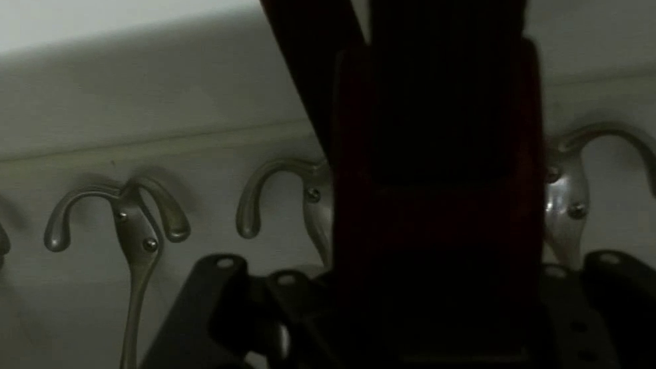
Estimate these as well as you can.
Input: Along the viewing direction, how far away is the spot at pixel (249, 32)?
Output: 209 millimetres.
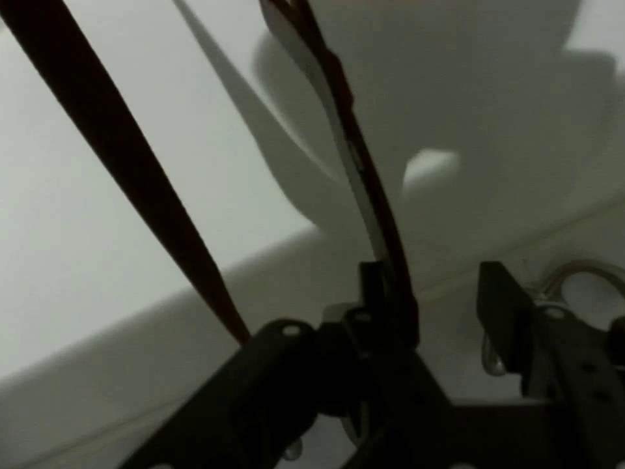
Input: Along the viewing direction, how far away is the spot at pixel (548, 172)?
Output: 209 millimetres.
